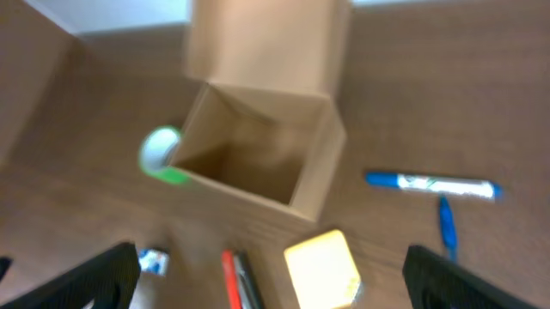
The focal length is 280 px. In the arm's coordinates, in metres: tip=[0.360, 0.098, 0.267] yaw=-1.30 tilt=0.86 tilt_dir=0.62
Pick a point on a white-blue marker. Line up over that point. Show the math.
White-blue marker: at (484, 189)
Going straight down, the gripper lands at: (357, 259)
Error right in the picture ≈ 0.142 m
Error up in the picture ≈ 0.072 m
Picture right, in the arm's axes = (cos(yaw), sin(yaw)) = (cos(-1.30), sin(-1.30)) = (0.267, -0.964)
Picture up, in the arm's axes = (-sin(yaw), cos(yaw)) = (0.964, 0.267)
Move = error right · picture right + error up · picture up = 0.142 · (0.267, -0.964) + 0.072 · (0.964, 0.267) = (0.107, -0.118) m
Goal = tip + move = (0.360, 0.098) + (0.107, -0.118) = (0.467, -0.020) m
Length of the move = √(0.107² + (-0.118)²) = 0.159 m
Lined up before the move (within 0.02 m)? 0.159 ≥ 0.02, so no
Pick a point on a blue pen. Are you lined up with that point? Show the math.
Blue pen: at (445, 213)
Going straight down, the gripper lands at: (357, 259)
Error right in the picture ≈ 0.102 m
Error up in the picture ≈ 0.049 m
Picture right, in the arm's axes = (cos(yaw), sin(yaw)) = (cos(-1.30), sin(-1.30)) = (0.267, -0.964)
Picture up, in the arm's axes = (-sin(yaw), cos(yaw)) = (0.964, 0.267)
Move = error right · picture right + error up · picture up = 0.102 · (0.267, -0.964) + 0.049 · (0.964, 0.267) = (0.074, -0.085) m
Goal = tip + move = (0.360, 0.098) + (0.074, -0.085) = (0.434, 0.013) m
Length of the move = √(0.074² + (-0.085)²) = 0.113 m
Lined up (within 0.02 m)? 0.113 ≥ 0.02, so no
